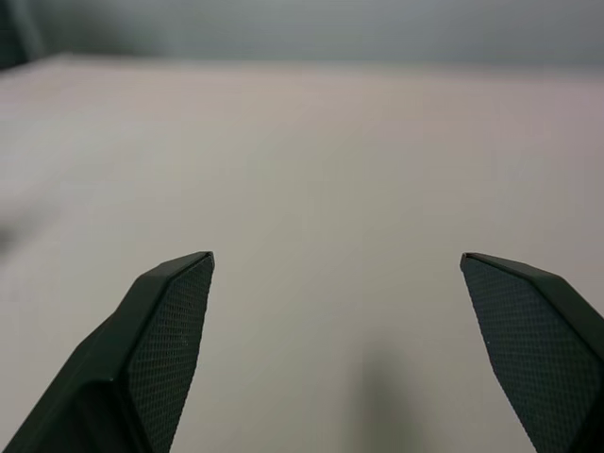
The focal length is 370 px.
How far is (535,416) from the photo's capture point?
0.07 metres

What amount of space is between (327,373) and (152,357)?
0.10 meters

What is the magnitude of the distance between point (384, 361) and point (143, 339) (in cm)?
11.8

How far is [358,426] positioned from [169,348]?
9.5 centimetres

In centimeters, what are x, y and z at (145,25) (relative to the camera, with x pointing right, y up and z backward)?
(-33.7, 44.8, -82.0)

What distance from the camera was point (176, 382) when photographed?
0.243 ft

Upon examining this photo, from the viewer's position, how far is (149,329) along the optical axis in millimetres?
63

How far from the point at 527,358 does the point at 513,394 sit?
10 millimetres

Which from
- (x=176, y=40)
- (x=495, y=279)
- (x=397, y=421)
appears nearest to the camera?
(x=495, y=279)

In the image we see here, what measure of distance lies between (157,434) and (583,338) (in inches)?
2.92

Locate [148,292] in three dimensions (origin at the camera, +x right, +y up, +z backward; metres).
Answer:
(-0.028, -0.013, -0.071)

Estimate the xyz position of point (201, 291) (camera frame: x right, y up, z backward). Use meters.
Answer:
(-0.024, -0.016, -0.092)

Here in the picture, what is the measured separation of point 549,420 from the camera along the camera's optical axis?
6.8cm

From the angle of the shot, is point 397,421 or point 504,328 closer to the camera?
point 504,328

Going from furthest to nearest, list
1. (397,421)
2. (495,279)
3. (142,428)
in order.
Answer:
(397,421), (495,279), (142,428)

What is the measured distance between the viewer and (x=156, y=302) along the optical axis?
68 mm

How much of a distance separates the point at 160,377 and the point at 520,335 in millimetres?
72

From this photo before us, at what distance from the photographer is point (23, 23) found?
0.85 metres

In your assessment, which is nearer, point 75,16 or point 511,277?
point 511,277

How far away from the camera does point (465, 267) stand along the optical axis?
10.1cm

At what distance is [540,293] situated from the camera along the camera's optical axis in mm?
71

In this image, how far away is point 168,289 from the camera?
0.07m
